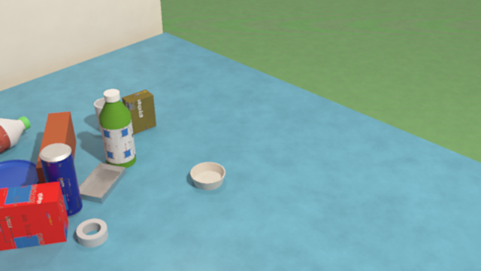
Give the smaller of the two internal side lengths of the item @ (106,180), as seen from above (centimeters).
5.3
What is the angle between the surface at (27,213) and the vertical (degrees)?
0
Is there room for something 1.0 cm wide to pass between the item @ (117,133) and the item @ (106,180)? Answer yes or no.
No.
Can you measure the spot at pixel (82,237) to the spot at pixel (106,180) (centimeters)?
17.9
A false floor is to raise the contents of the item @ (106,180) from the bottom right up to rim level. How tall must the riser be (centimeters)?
1.2
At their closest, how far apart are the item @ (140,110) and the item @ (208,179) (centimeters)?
20.8
